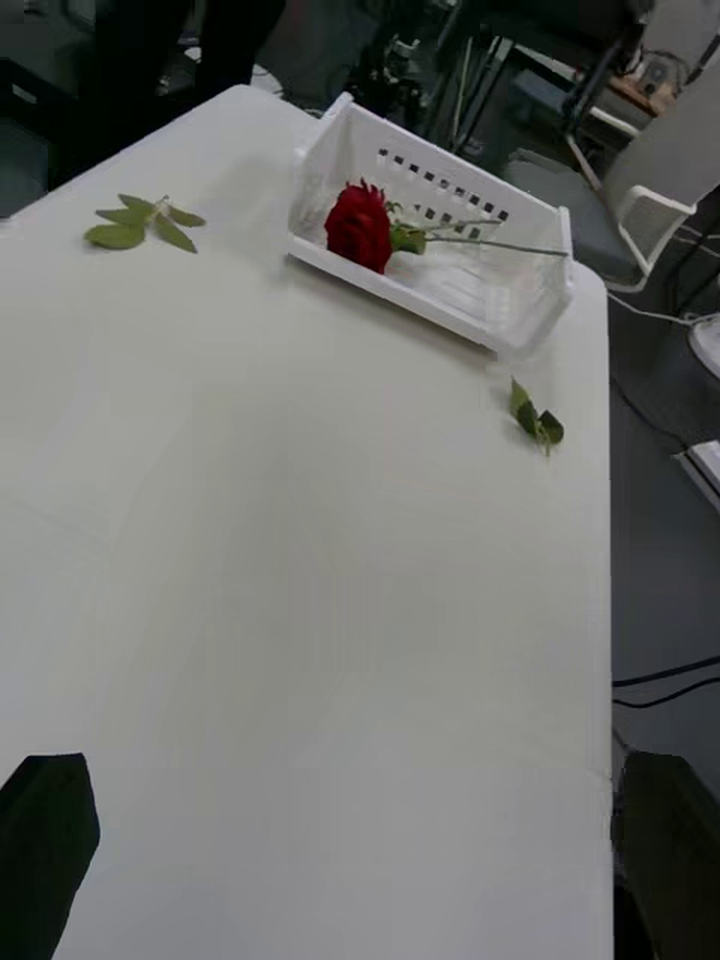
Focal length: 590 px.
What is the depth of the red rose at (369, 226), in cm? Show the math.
Real size ≈ 7.6 cm
Edge pixels: (334, 209), (389, 236)
Size in the image = √((389 − 334)² + (236 − 209)²) = 61 px
Distance = focal length × real size / size in the image = 590 × 7.6 / 61 = 73.5 cm
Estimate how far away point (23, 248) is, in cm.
59.1
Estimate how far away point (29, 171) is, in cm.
186.1
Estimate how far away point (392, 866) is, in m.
0.385
